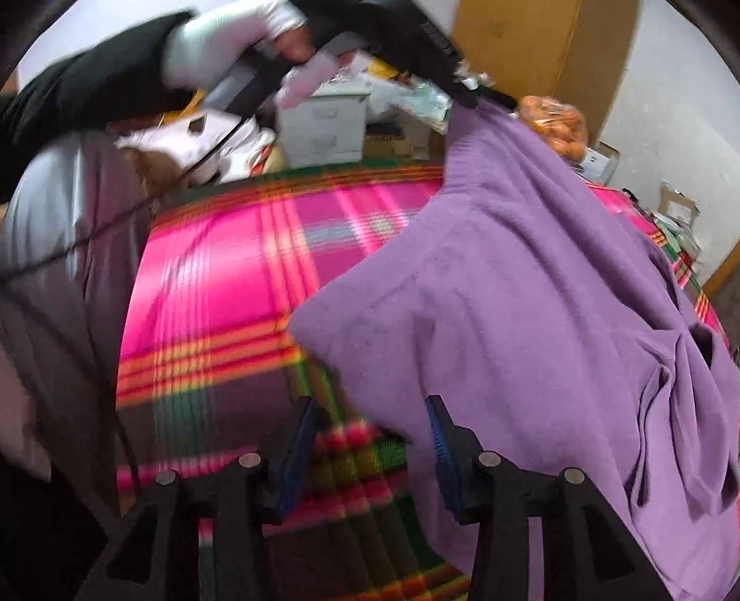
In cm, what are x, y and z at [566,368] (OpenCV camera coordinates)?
(10.9, 3.5, 13.4)

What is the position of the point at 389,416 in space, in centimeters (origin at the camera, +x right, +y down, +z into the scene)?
(0.9, 5.1, 12.3)

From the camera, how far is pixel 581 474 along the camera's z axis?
5.8 cm

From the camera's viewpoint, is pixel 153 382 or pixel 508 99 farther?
pixel 508 99

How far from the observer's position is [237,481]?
6.1 centimetres

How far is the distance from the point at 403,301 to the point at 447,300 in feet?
0.081

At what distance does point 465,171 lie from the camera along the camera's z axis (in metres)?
0.227

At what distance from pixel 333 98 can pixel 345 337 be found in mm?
1221

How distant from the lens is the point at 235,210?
8.39 inches

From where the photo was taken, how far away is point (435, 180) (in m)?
0.264

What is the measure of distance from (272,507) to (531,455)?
116mm

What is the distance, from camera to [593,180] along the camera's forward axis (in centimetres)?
111.9

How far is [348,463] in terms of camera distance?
0.370 feet

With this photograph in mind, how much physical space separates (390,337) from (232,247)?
12.6cm

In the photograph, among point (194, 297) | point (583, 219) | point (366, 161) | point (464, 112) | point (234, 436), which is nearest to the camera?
point (234, 436)

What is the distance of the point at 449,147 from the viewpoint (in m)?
0.237

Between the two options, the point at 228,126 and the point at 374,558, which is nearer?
the point at 374,558
